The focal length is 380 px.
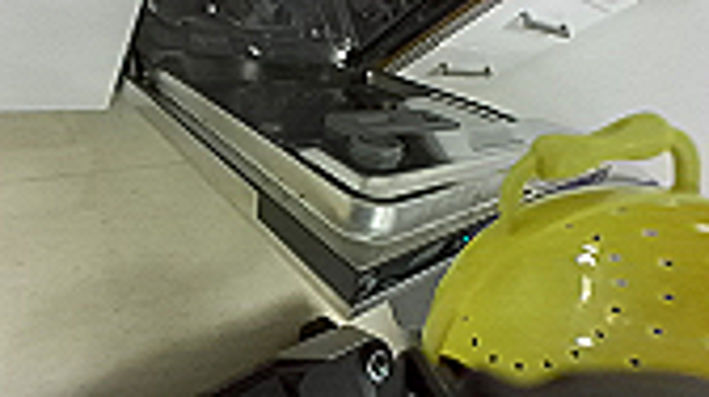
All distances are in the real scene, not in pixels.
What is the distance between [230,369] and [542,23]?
3.486 feet

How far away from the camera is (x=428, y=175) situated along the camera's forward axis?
36.0 centimetres

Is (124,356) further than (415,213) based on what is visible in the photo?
Yes

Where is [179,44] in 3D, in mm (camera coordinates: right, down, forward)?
(-333, -294, 728)

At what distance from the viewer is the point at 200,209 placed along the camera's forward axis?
3.002 feet

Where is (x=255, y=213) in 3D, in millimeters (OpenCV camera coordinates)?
(-99, 15, 384)

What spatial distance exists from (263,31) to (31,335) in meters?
0.749

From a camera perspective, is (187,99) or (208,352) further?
(208,352)

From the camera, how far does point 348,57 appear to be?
38.89 inches

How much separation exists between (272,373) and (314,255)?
485 mm

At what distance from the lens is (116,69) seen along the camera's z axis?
64.6 cm

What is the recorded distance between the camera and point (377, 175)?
1.099 feet

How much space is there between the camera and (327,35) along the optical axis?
0.963 metres

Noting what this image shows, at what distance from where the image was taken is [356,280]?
292 mm

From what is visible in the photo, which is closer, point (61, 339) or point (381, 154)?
point (381, 154)

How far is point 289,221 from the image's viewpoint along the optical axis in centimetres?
34.5

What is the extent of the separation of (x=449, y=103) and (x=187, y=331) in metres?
0.737

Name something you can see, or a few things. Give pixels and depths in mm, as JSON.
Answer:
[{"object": "lowered dishwasher door", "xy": [348, 200], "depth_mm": 316}]
